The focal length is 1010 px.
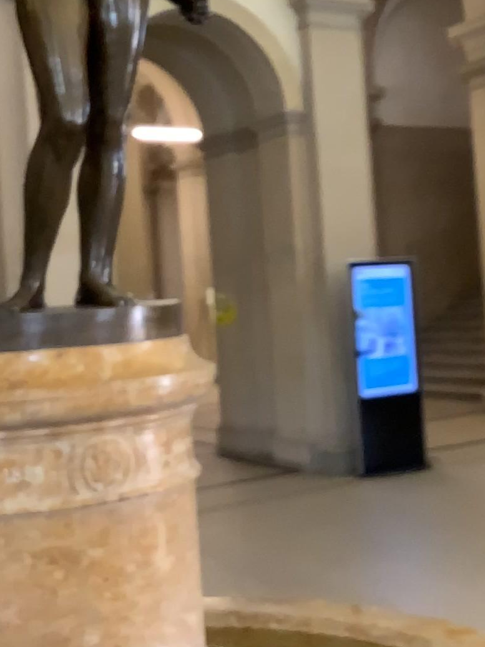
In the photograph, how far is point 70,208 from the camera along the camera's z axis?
153cm

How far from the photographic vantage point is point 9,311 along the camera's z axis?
149 centimetres

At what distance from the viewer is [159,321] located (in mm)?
1529

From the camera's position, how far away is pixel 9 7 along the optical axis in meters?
1.48

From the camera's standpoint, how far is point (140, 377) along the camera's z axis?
1.47 m

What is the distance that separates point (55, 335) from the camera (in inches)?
57.5

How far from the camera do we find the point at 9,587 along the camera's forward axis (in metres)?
1.46

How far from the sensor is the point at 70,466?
146 cm
